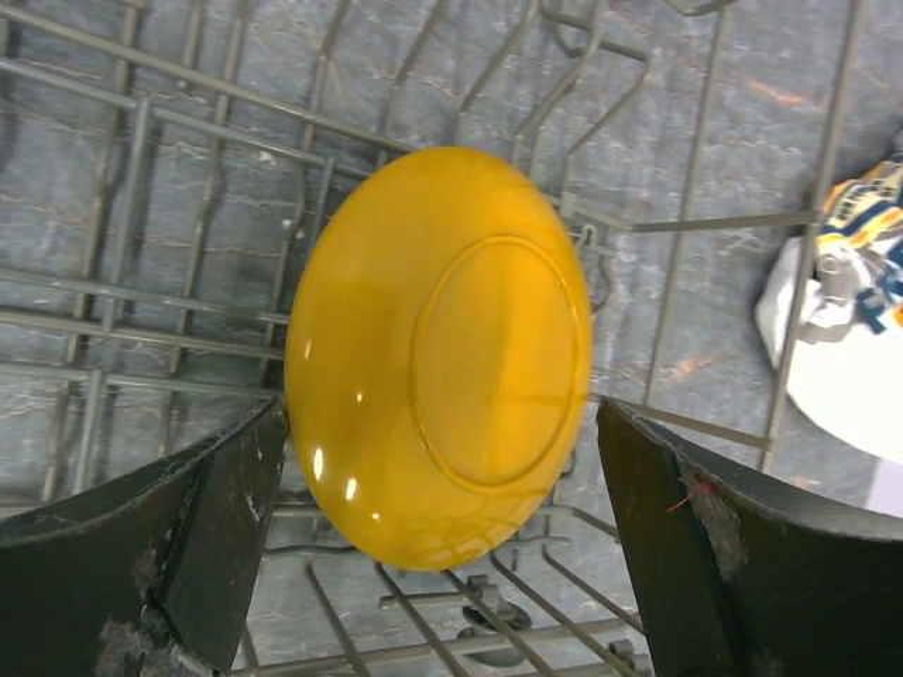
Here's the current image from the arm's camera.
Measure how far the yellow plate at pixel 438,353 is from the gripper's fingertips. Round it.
about 0.02 m

